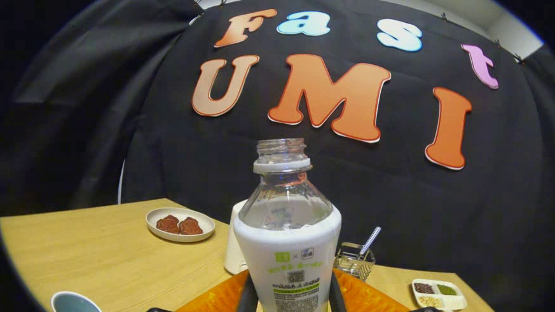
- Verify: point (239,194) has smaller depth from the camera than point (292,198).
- No
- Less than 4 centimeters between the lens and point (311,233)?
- No
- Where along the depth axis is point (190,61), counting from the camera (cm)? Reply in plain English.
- Around 83.5 centimeters.
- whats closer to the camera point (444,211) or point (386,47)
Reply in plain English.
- Should be point (444,211).
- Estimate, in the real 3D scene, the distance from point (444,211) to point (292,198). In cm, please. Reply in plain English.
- I'd say 59.5 centimeters.
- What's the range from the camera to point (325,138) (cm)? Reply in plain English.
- Maybe 56.6 centimeters.
